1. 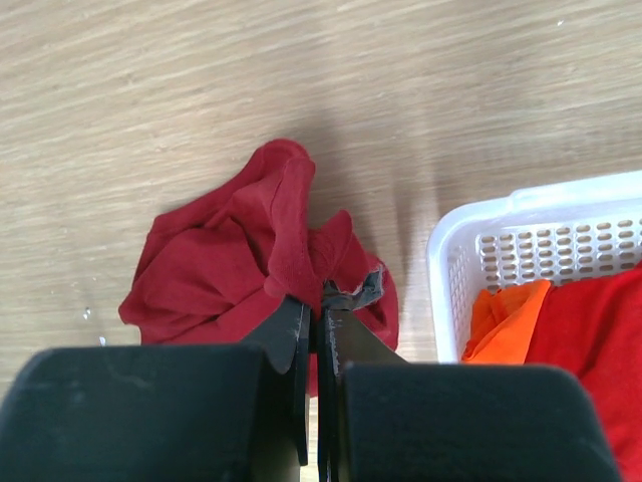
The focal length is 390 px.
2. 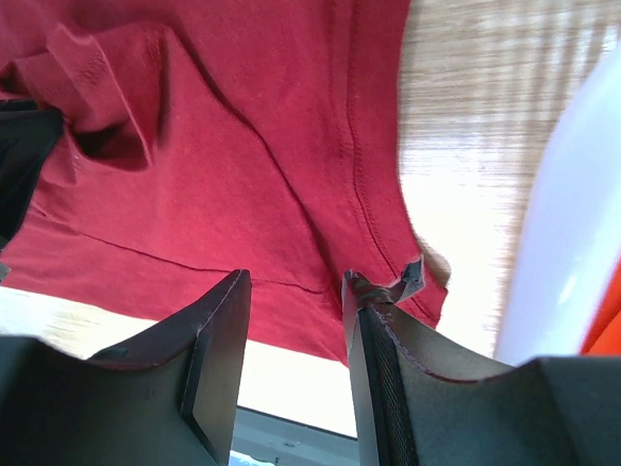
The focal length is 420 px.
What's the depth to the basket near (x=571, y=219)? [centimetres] Depth: 17.0 cm.
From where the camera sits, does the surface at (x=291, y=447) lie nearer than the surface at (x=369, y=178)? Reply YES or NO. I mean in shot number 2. NO
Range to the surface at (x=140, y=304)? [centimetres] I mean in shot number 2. 34.4 cm.
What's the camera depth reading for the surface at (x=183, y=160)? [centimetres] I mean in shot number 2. 20.2 cm or so.
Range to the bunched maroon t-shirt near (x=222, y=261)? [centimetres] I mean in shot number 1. Its depth is about 40.3 cm.
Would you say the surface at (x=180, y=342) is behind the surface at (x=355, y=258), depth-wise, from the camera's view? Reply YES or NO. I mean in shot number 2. NO
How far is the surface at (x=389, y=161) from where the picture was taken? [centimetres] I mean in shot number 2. It's roughly 17.9 cm from the lens.
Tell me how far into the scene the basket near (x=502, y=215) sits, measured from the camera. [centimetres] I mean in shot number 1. It's about 26.6 cm away.
